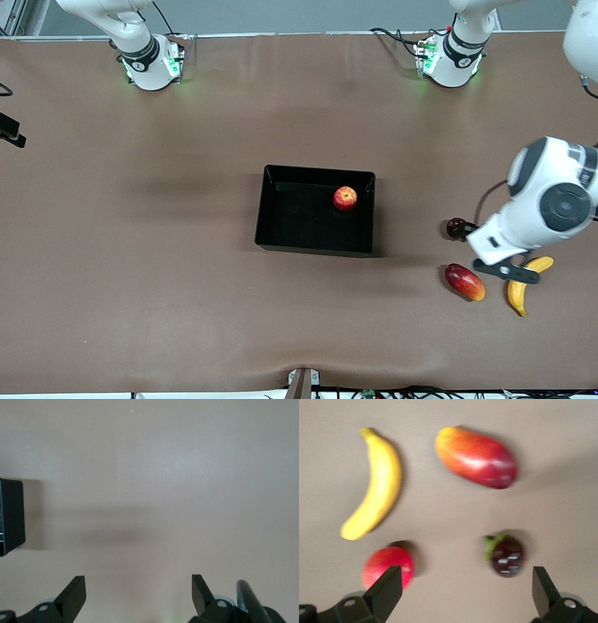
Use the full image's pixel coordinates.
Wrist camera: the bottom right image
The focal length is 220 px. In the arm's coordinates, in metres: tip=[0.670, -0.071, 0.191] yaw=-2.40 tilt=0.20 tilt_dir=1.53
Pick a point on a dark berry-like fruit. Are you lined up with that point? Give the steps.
Dark berry-like fruit: pixel (505, 555)
Where the gripper would land: (491, 505)
Error right in the picture ≈ 0.023 m
Error up in the picture ≈ -0.061 m
Picture right, in the arm's axes = (cos(yaw), sin(yaw)) = (cos(-2.40), sin(-2.40)) = (-0.737, -0.675)
Picture up, in the arm's axes = (-sin(yaw), cos(yaw)) = (0.675, -0.737)
Move = error right × picture right + error up × picture up = 0.023 × (-0.737, -0.675) + (-0.061) × (0.675, -0.737) = (-0.058, 0.029) m
Goal = tip + move = (0.670, -0.071) + (-0.058, 0.029) = (0.612, -0.042) m
Distance to move = √((-0.058)² + 0.029²) = 0.065 m
Lined up (within 0.02 m)? 0.065 ≥ 0.02, so no
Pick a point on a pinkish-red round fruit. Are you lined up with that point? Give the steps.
Pinkish-red round fruit: pixel (386, 556)
Where the gripper would land: (491, 505)
Error right in the picture ≈ -0.162 m
Error up in the picture ≈ -0.074 m
Picture right, in the arm's axes = (cos(yaw), sin(yaw)) = (cos(-2.40), sin(-2.40)) = (-0.737, -0.675)
Picture up, in the arm's axes = (-sin(yaw), cos(yaw)) = (0.675, -0.737)
Move = error right × picture right + error up × picture up = -0.162 × (-0.737, -0.675) + (-0.074) × (0.675, -0.737) = (0.069, 0.164) m
Goal = tip + move = (0.670, -0.071) + (0.069, 0.164) = (0.739, 0.093) m
Distance to move = √(0.069² + 0.164²) = 0.178 m
Lined up (within 0.02 m)? 0.178 ≥ 0.02, so no
